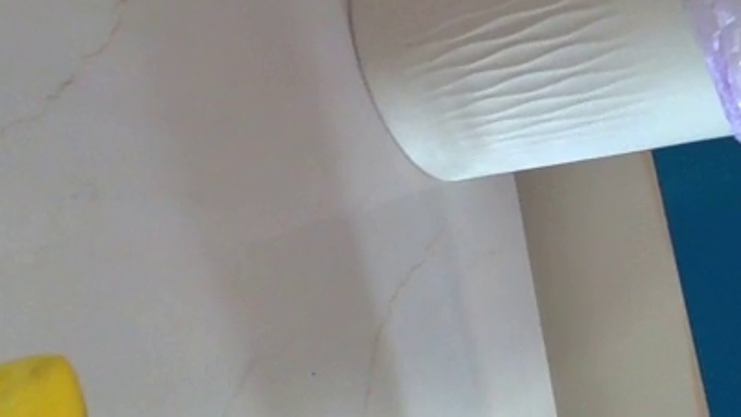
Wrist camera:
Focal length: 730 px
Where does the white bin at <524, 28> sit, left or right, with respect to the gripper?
That's right.
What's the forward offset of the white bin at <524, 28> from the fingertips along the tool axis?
About 14.8 in, forward only.
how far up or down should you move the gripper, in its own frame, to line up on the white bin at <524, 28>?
Move the gripper 3.0 in down.
